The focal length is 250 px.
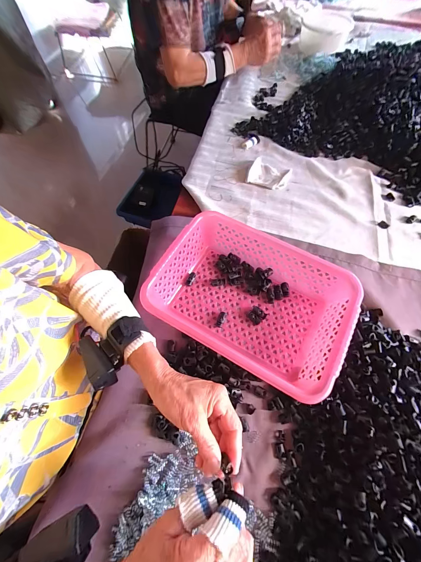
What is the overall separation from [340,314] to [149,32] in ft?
2.92

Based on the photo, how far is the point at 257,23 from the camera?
76.6 centimetres

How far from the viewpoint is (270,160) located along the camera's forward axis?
62.1 cm

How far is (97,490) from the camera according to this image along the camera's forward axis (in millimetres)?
338

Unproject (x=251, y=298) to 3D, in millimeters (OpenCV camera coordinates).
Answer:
(77, 33, 462)

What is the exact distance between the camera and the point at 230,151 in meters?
0.64

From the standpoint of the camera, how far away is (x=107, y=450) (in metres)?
0.36

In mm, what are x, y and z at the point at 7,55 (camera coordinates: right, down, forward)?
(-917, -1016, 1116)

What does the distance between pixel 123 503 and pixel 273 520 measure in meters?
0.20

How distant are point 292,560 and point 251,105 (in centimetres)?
96.1

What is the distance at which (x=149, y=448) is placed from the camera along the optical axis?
0.36 m

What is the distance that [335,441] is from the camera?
0.34 metres

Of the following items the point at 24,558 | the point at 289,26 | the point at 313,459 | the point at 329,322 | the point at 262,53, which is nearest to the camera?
the point at 24,558

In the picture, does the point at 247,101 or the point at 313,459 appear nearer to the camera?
the point at 313,459

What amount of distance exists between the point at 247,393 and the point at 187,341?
128 millimetres

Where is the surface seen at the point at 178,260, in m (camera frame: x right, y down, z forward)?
(-0.057, -0.037, 0.438)

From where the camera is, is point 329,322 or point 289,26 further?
point 289,26

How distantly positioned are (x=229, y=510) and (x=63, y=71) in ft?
7.60

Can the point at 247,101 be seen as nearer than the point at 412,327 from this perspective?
No

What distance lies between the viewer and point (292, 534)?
315mm

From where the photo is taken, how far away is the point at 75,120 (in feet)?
6.69

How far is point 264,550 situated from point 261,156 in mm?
722

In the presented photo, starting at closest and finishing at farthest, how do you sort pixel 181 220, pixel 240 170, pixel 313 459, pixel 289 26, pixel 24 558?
pixel 24 558 → pixel 313 459 → pixel 181 220 → pixel 240 170 → pixel 289 26
